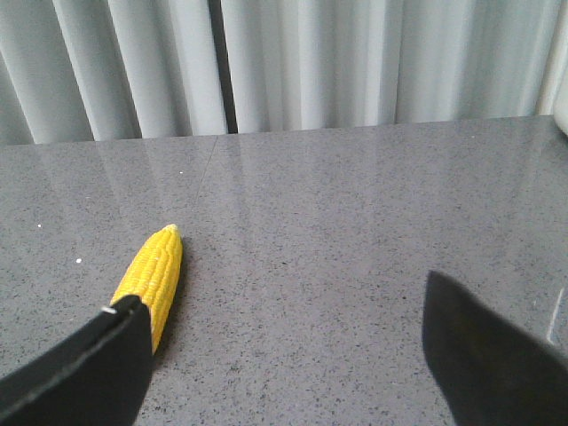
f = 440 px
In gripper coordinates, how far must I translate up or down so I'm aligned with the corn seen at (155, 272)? 127 millimeters down
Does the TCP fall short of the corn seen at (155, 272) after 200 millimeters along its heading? yep
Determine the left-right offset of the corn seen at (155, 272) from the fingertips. 119 millimeters to the left
